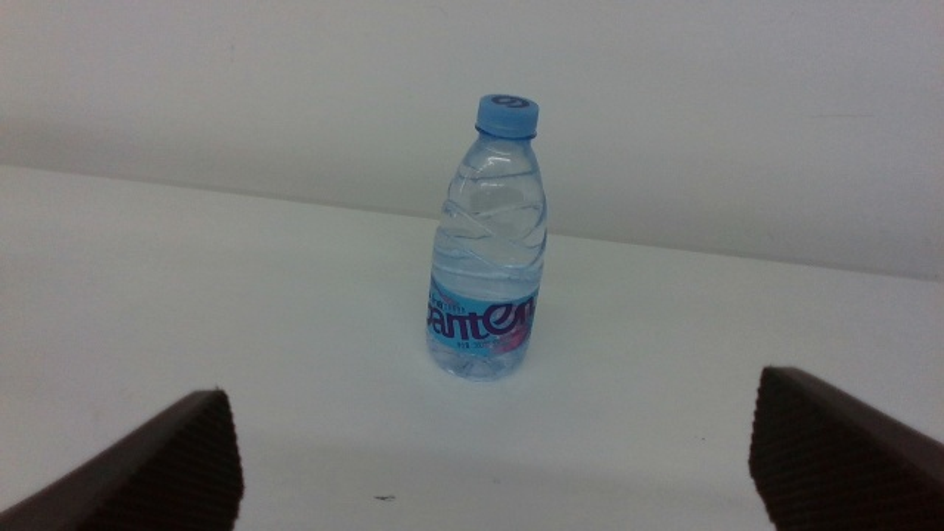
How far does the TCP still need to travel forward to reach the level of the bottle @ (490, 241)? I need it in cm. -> 22.9cm ahead.
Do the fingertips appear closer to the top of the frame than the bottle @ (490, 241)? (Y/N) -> N.
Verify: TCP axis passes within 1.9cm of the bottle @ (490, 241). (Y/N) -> N
